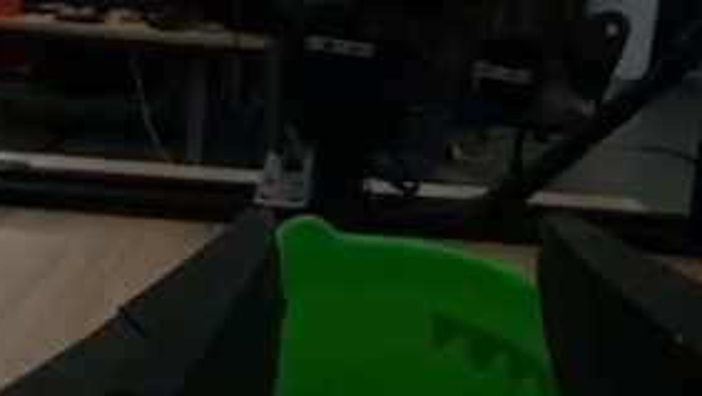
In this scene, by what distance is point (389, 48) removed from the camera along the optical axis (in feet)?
1.883

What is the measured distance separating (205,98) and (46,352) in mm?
2744

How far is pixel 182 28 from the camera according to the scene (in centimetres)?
302.3

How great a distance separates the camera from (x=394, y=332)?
1.183 ft

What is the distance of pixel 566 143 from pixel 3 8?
9.313 ft

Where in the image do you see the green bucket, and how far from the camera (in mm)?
[394, 384], 359 mm

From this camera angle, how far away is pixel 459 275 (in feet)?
1.168

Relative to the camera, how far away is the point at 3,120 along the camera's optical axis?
3.849m

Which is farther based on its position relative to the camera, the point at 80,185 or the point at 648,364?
the point at 80,185

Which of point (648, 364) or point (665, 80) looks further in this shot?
point (665, 80)

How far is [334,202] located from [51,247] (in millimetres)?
255

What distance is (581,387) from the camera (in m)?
0.095

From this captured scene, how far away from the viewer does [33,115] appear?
3.750 m

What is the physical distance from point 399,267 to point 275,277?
0.272 meters

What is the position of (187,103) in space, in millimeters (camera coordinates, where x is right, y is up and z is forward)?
(-662, 389, 3256)

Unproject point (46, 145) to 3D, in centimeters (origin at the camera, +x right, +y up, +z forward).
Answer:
(-141.8, 24.8, 373.4)

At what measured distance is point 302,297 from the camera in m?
0.354

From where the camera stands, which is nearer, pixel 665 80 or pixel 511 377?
pixel 511 377
